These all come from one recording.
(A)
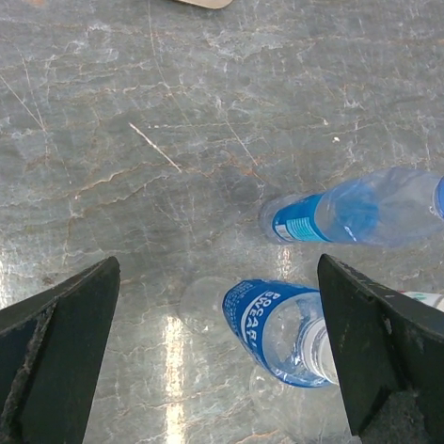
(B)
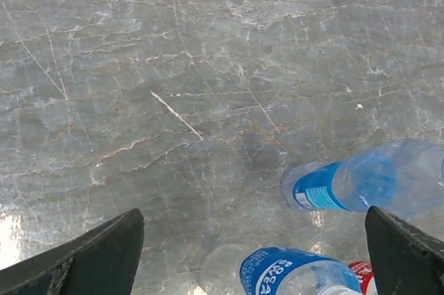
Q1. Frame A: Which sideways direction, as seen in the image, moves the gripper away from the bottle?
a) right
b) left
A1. b

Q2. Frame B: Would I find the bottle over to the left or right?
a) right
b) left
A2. a

